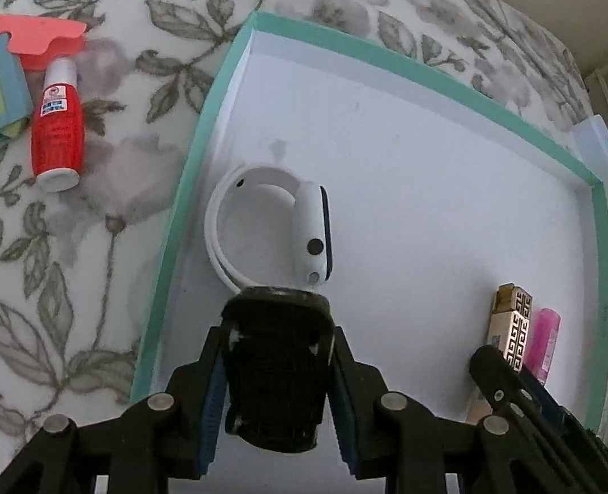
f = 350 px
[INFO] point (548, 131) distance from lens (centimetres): 24
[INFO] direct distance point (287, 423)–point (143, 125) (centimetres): 15
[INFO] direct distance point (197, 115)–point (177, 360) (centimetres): 12
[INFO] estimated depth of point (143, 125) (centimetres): 15
